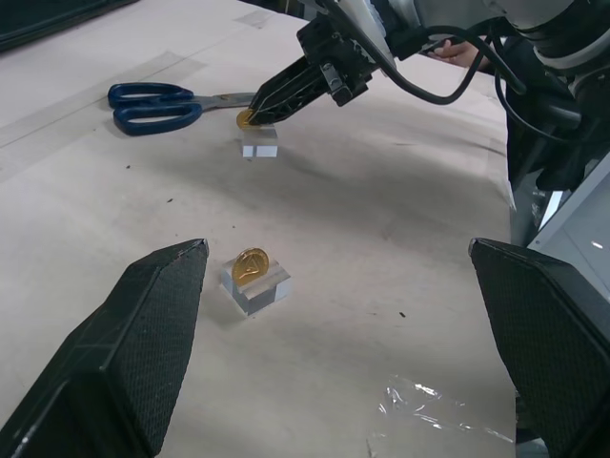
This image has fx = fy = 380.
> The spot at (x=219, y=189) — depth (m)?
0.286
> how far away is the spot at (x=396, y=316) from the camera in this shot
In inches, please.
9.1
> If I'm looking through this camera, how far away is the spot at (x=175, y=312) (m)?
0.078
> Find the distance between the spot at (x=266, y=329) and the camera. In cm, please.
20.9
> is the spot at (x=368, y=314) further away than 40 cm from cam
no
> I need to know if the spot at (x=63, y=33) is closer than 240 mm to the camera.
no
